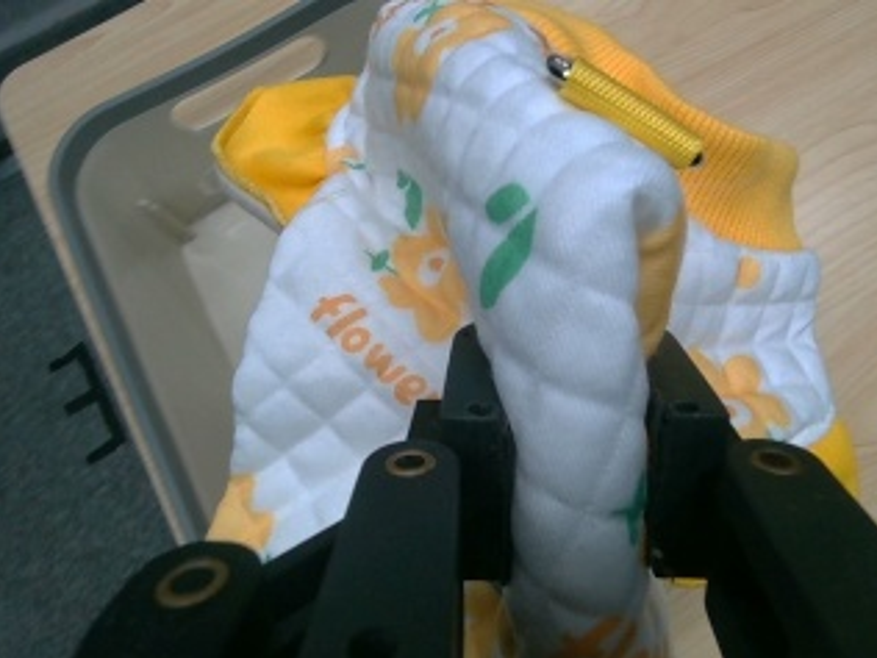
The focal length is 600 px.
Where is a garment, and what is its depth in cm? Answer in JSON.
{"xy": [478, 209], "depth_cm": 8.2}
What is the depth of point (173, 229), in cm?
33.3
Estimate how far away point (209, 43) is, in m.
0.392
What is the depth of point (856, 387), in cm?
29.9
